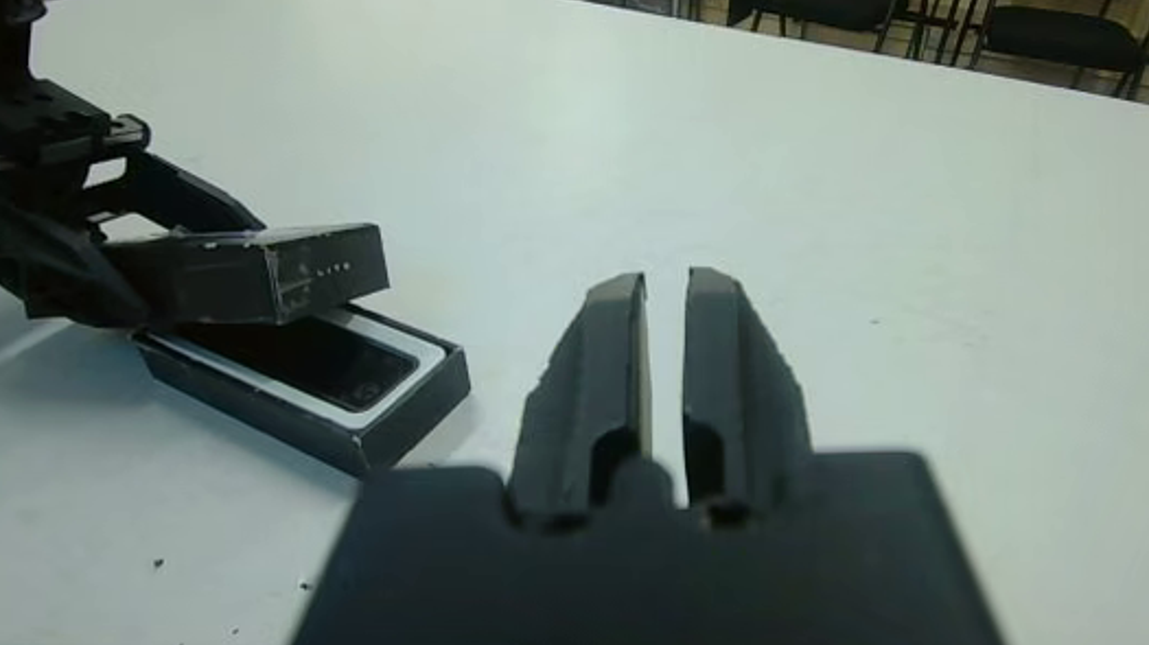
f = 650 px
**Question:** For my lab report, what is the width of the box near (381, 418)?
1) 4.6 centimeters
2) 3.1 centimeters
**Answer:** 1

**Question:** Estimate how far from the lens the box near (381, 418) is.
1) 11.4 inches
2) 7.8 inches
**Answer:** 2

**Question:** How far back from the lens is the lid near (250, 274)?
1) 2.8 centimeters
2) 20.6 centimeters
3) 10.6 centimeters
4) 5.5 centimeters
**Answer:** 2

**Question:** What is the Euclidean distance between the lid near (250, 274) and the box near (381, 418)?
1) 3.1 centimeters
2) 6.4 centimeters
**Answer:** 2

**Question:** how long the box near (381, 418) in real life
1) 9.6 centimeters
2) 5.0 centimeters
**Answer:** 1

